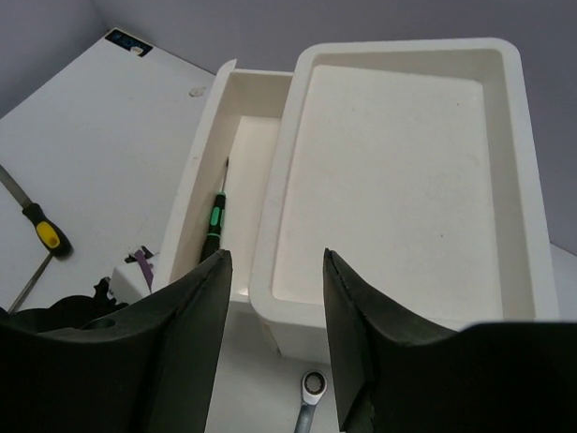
viewer distance to the spot at pixel (214,396) (meters): 0.453
the spot at pixel (348,127)/the spot at pixel (261,255) farther from lens: spot at pixel (348,127)
the spot at pixel (414,131) vs the spot at pixel (110,159) farther: spot at pixel (110,159)
farther from camera (the spot at pixel (382,158) vs the spot at pixel (189,44)): spot at pixel (189,44)
